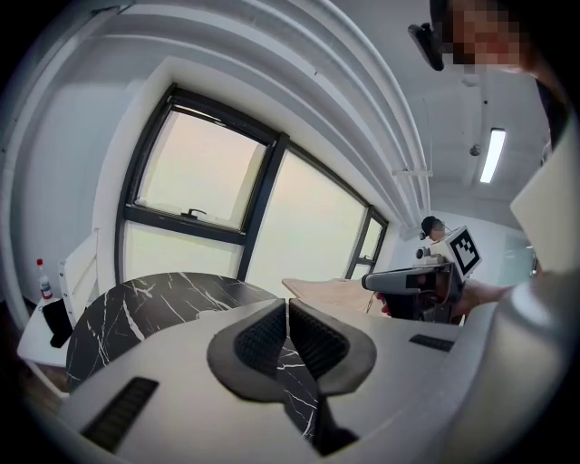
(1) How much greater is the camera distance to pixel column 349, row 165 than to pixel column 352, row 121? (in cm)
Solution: 28.0 centimeters
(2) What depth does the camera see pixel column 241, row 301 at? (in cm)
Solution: 54.4 centimeters
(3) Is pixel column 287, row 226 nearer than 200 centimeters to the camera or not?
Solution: Yes
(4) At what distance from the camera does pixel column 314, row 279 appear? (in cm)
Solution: 161.0 centimeters
